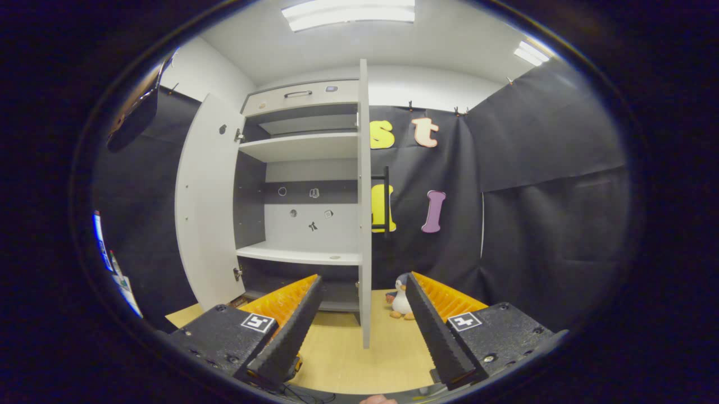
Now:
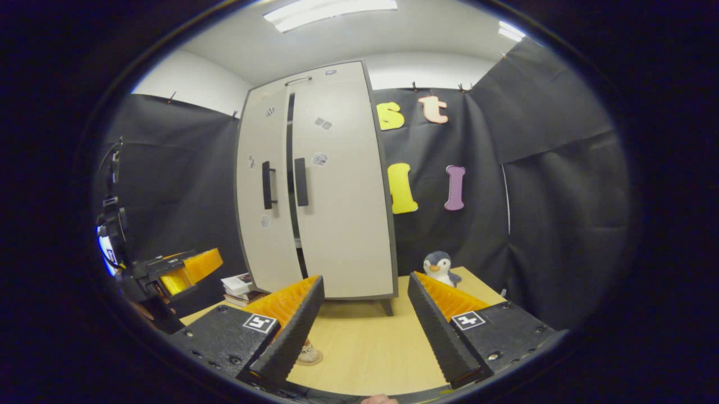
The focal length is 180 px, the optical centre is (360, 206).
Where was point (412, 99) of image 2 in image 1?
[405, 119]
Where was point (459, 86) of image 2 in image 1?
[455, 109]
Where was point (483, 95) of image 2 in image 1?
[477, 121]
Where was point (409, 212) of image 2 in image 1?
[387, 232]
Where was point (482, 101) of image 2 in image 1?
[474, 127]
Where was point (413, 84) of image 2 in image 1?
[410, 103]
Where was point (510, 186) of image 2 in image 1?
[488, 213]
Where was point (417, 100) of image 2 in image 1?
[410, 120]
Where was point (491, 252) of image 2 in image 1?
[462, 273]
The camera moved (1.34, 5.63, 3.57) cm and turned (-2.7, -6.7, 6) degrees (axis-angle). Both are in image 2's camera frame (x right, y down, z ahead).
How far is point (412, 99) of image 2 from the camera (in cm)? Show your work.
In image 1: (405, 119)
Lens distortion: too large to triangulate
Estimated depth ≈ 98.3 cm
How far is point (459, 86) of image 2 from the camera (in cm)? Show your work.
In image 1: (455, 109)
Lens distortion: too large to triangulate
Estimated depth ≈ 89.7 cm
